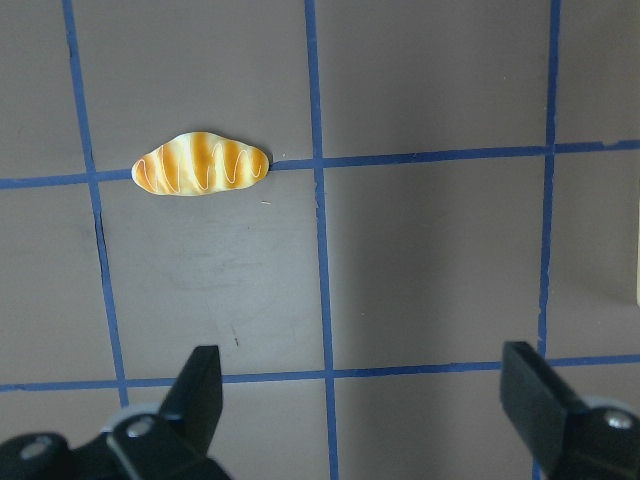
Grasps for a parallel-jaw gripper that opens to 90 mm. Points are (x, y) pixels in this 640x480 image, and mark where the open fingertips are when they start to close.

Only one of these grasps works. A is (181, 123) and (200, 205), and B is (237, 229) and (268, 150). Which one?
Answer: A

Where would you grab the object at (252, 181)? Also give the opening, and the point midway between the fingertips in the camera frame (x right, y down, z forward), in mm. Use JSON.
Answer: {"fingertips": [[193, 122], [210, 202]], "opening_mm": 83, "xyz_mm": [-130, -77, 482]}

